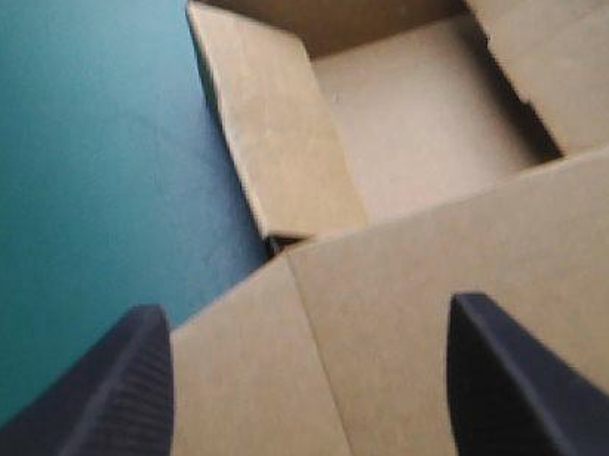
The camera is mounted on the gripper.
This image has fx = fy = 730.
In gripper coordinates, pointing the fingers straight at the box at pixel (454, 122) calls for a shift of 12 centimetres right and 9 centimetres down.
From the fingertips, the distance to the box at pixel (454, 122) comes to 44 centimetres.
